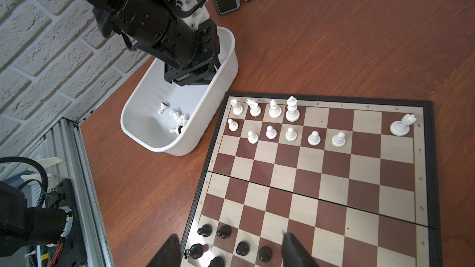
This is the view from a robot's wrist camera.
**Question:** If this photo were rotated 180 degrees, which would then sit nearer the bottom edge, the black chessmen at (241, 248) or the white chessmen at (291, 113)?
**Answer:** The white chessmen.

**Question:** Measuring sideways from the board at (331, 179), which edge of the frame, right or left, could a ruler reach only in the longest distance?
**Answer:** Left.

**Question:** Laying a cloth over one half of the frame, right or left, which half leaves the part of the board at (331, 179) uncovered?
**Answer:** Left.

